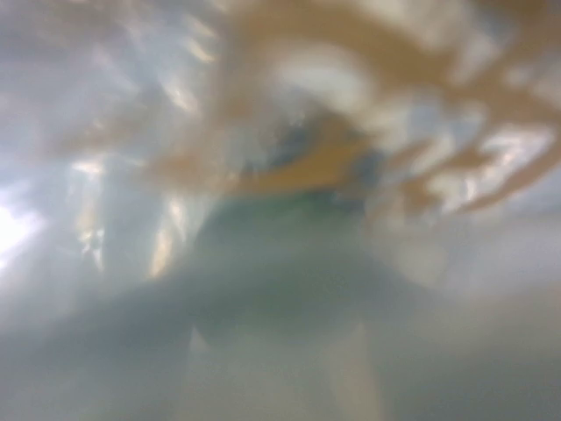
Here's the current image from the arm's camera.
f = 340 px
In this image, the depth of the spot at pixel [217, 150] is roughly 15.8 centimeters.
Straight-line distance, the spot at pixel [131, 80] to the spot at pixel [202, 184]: 5.5 centimeters.
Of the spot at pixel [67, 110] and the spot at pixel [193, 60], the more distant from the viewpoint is the spot at pixel [67, 110].
